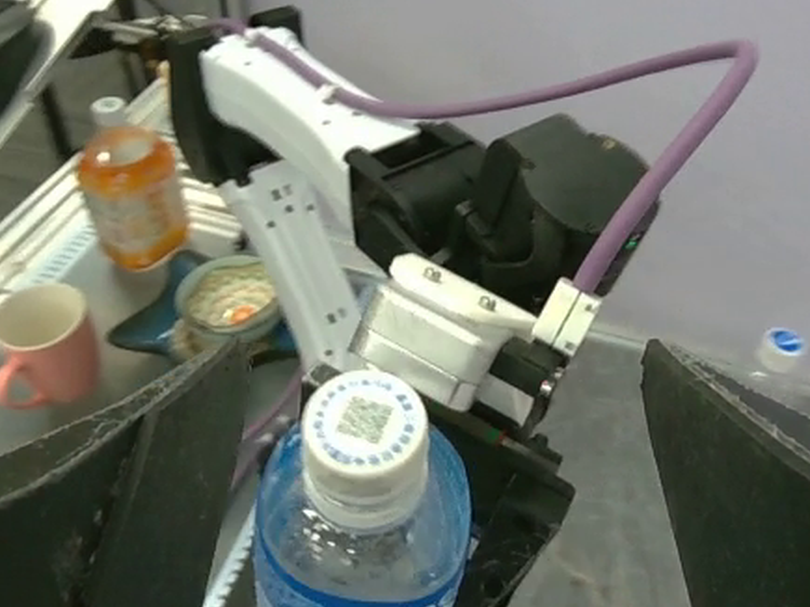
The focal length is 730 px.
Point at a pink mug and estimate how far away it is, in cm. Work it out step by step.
Pixel: (45, 336)
Edges: (37, 287), (47, 403)
Span in pixels = √((47 - 37)² + (403 - 287)²) = 116 px
Physical span ≈ 11.3 cm
Distance = focal length · physical span / span in pixels = 730 · 11.3 / 116 = 71.1 cm
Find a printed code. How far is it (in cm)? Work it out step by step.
Pixel: (365, 418)
Edges: (342, 411), (385, 426)
Span in pixels = √((385 - 342)² + (426 - 411)²) = 46 px
Physical span ≈ 1.1 cm
Distance = focal length · physical span / span in pixels = 730 · 1.1 / 46 = 17.5 cm
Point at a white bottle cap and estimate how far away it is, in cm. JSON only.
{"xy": [108, 110], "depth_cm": 74.8}
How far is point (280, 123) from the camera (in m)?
0.427
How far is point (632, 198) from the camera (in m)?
0.215
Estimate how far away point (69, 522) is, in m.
0.080
